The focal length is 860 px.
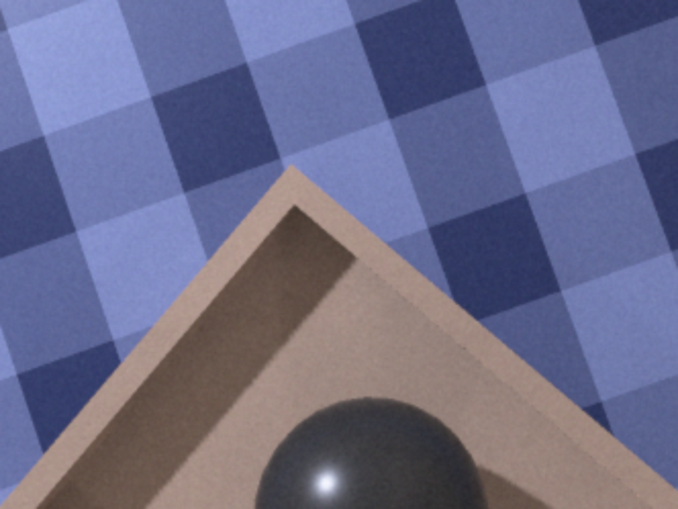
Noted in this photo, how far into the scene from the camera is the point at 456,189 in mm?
231

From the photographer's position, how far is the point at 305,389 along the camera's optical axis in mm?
228

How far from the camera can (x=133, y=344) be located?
23.4 cm

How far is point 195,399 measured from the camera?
23.0 centimetres

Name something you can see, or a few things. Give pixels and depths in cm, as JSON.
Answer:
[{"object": "tray", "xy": [297, 352], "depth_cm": 22.8}]

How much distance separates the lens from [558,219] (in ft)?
0.749

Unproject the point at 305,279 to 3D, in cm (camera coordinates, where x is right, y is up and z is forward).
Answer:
(-0.9, -0.7, 22.9)

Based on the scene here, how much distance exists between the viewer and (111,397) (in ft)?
0.714

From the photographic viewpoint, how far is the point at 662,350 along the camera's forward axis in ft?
0.739

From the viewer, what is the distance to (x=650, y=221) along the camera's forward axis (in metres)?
0.227
